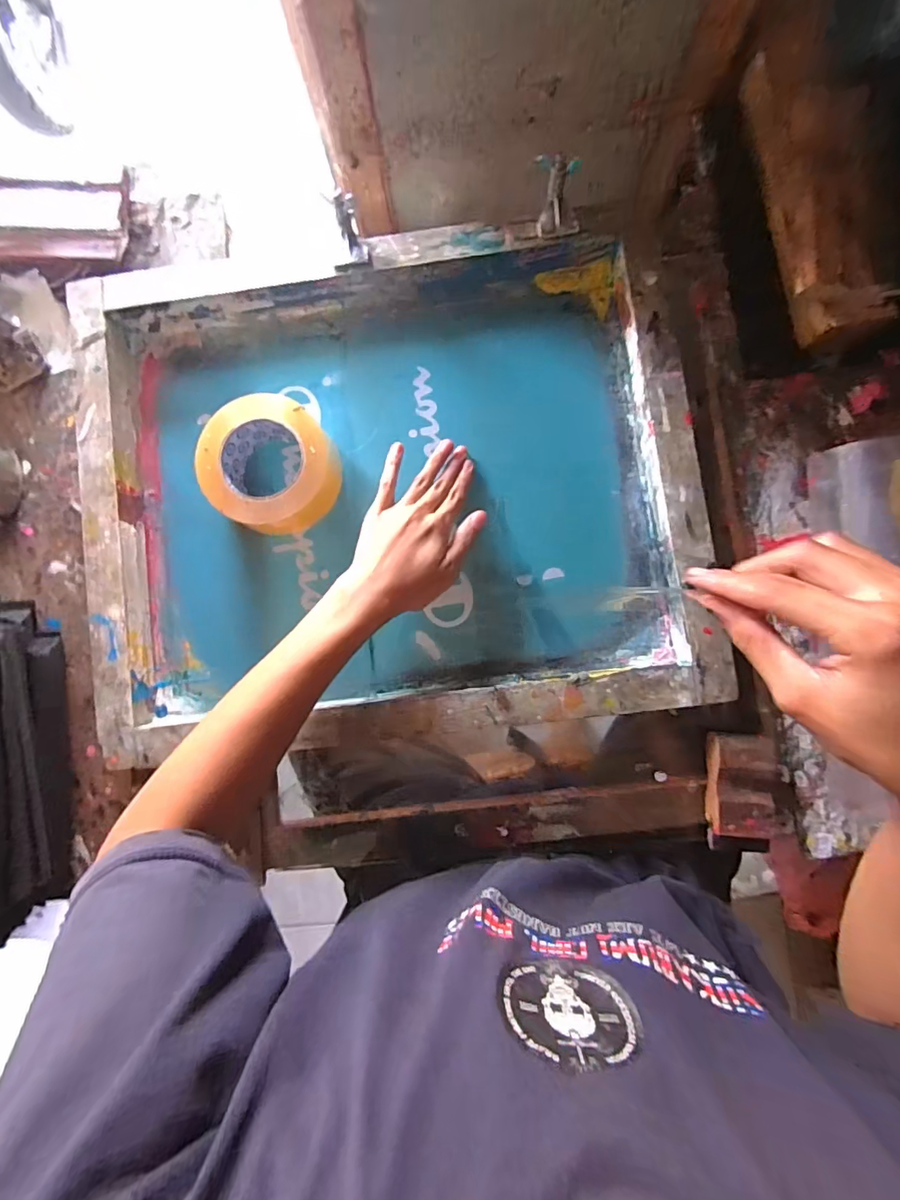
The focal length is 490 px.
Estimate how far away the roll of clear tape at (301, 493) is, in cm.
47.7
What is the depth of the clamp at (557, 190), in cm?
45.1
